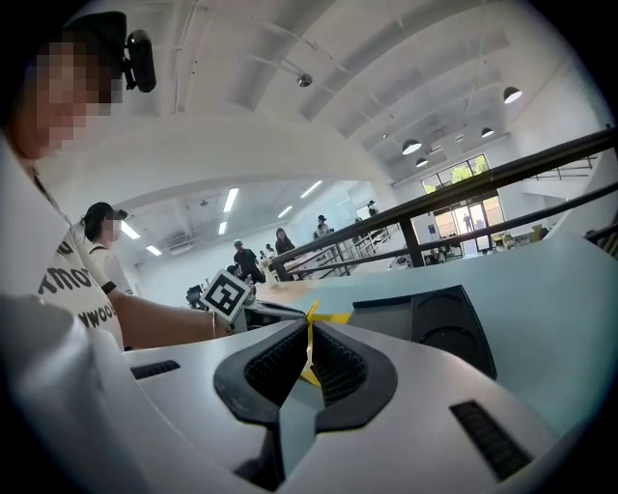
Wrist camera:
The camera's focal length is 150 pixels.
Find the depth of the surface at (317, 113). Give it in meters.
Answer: Looks like 2.44 meters.
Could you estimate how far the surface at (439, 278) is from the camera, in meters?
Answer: It's roughly 0.38 meters from the lens.
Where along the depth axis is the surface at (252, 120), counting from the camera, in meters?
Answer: It's 1.82 meters away.
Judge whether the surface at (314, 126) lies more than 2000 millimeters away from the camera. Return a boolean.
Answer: true
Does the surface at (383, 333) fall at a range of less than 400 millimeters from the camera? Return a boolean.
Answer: true
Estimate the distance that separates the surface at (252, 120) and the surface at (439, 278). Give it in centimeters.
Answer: The distance is about 292 centimeters.
